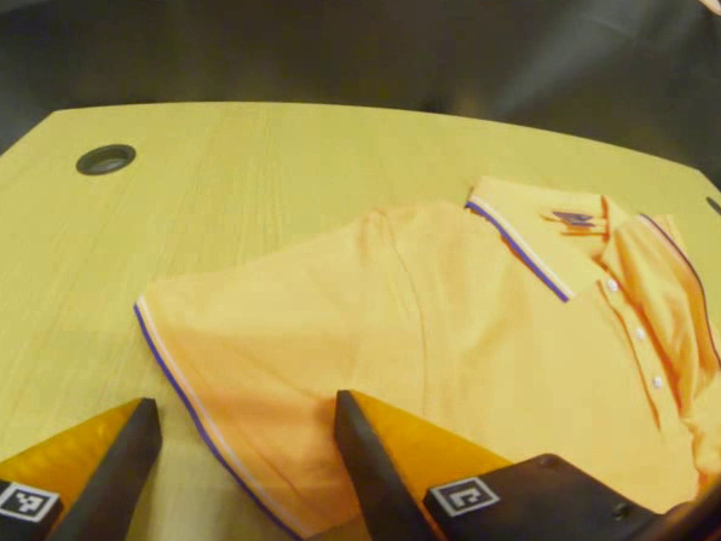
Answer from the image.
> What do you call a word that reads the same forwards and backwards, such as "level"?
A palindrome
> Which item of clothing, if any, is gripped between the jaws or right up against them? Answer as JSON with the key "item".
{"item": "polo shirt"}
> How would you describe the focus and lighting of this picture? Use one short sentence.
The picture is brightly lit with a yellowish cast and looks slightly soft.
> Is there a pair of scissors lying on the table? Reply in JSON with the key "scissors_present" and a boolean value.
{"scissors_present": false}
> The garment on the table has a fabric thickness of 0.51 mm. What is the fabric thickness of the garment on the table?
0.51 mm
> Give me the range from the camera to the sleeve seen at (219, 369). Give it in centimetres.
16.5cm
